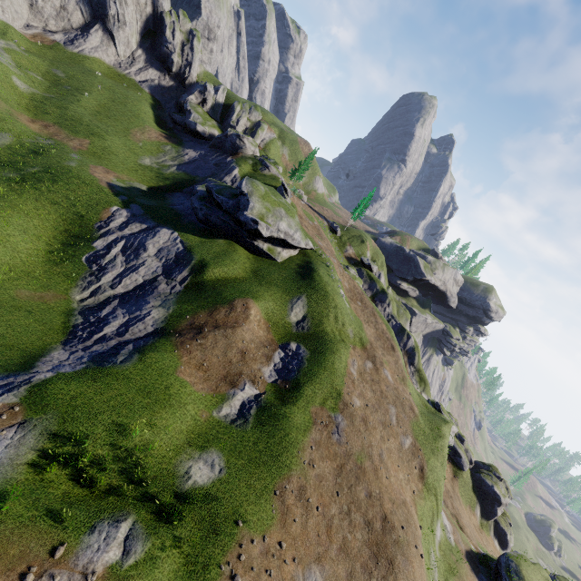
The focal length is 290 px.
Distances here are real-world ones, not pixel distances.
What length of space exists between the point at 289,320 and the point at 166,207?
858 inches

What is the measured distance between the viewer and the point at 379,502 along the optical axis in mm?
19609

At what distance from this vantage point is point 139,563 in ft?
37.7

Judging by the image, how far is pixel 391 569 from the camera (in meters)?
16.9

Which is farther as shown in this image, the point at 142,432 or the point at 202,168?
the point at 202,168

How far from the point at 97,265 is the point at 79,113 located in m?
30.6

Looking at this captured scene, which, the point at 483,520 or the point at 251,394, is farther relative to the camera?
the point at 483,520

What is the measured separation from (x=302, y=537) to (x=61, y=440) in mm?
13535

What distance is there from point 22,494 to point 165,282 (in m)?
19.9

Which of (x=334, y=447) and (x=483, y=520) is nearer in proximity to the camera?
(x=334, y=447)

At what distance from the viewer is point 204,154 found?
52188 millimetres

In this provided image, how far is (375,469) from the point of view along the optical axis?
21656 mm

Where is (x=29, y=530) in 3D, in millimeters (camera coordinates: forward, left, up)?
(10750, 9658, -8886)

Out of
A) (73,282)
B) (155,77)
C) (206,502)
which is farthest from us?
(155,77)

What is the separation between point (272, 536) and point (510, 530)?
48144mm

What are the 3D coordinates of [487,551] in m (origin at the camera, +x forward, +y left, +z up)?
(32.53, -22.01, -29.23)

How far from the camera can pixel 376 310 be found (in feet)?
143

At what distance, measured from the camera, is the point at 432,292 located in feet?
248

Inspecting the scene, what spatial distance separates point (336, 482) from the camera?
762 inches

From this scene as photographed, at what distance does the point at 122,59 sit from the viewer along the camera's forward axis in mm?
56094

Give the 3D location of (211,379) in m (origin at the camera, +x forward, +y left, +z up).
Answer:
(22.08, 6.04, -6.80)

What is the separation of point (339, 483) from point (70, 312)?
81.2ft

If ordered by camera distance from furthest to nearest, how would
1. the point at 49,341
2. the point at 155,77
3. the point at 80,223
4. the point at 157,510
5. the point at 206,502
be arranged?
the point at 155,77, the point at 80,223, the point at 49,341, the point at 206,502, the point at 157,510
